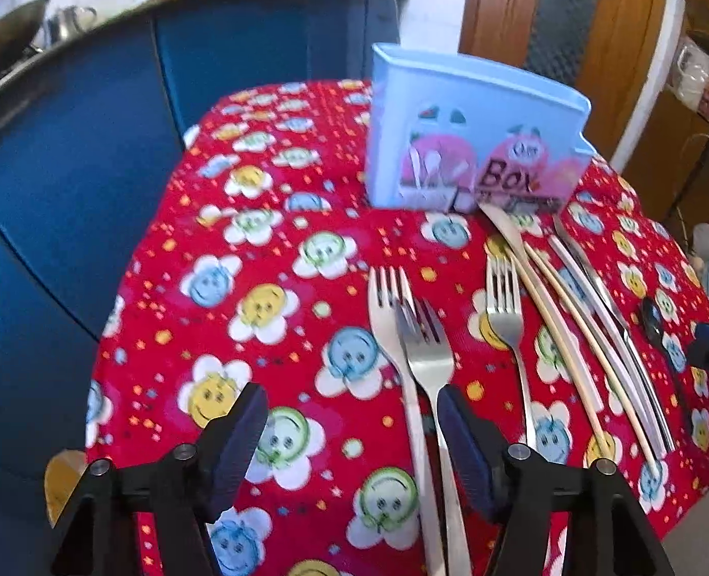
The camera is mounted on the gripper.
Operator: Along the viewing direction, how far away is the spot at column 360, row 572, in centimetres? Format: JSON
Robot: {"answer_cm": 9.3}
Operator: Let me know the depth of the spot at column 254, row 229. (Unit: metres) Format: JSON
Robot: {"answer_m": 0.206}
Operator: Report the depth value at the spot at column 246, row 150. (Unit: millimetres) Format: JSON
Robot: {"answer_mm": 274}
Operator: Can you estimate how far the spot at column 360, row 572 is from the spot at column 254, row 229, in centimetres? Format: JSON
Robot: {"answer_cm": 20.8}
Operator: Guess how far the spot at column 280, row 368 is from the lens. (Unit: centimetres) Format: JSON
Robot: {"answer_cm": 15.1}
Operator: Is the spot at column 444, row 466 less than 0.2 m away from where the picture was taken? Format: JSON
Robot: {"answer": true}
